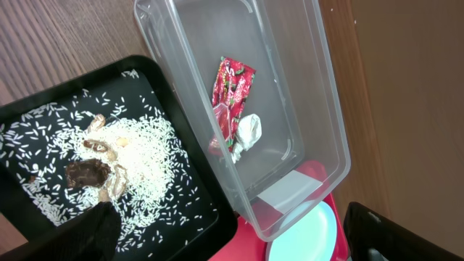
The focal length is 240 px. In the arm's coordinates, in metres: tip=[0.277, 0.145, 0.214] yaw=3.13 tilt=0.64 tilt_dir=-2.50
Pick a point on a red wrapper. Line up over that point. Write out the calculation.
Red wrapper: pixel (235, 73)
Spot straight below the gripper: (138, 143)
Error right in the picture ≈ 0.129 m
Error up in the picture ≈ 0.095 m
Picture right, in the arm's axes = (cos(yaw), sin(yaw)) = (cos(3.13), sin(3.13)) = (-1.000, 0.012)
Picture up, in the arm's axes = (-sin(yaw), cos(yaw)) = (-0.012, -1.000)
Move = error right × picture right + error up × picture up = 0.129 × (-1.000, 0.012) + 0.095 × (-0.012, -1.000) = (-0.130, -0.093) m
New position = tip + move = (0.277, 0.145) + (-0.130, -0.093) = (0.147, 0.052) m
Length of the move = √((-0.130)² + (-0.093)²) = 0.160 m
Lined up before the move (within 0.02 m)? 0.160 ≥ 0.02, so no
